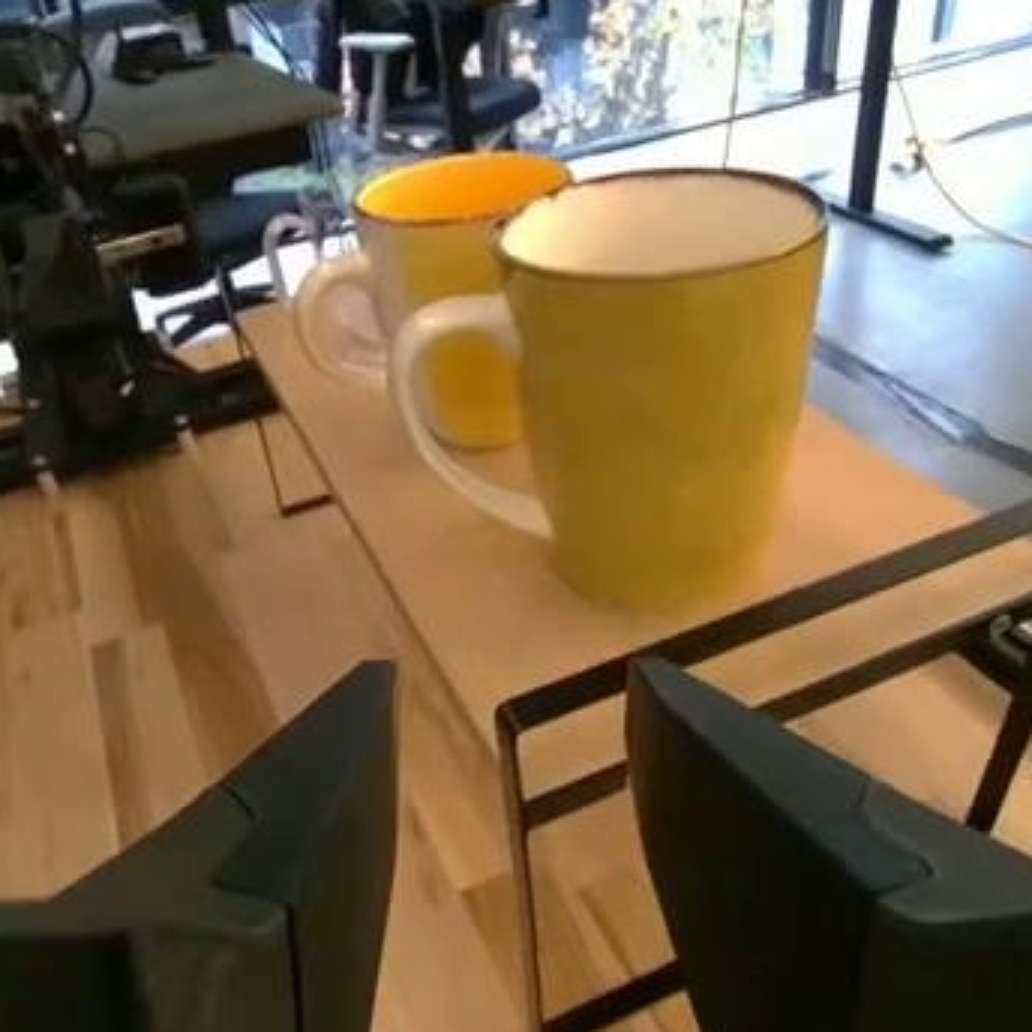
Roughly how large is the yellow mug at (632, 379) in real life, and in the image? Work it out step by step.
Real span ~ 11.8 cm
Edges: (398, 335), (799, 411)
Apparent span = sqrt((799 - 398)**2 + (411 - 335)**2) = 408 px
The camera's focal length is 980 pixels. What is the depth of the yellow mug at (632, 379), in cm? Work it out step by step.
Distance from the camera = focal length * real span / apparent span = 980 * 11.8 / 408 = 28.3 cm
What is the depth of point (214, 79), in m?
1.276
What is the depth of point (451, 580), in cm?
34.7
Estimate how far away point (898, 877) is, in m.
0.060
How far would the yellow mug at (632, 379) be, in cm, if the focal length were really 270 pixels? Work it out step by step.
Distance from the camera = focal length * real span / apparent span = 270 * 11.8 / 408 = 7.8 cm
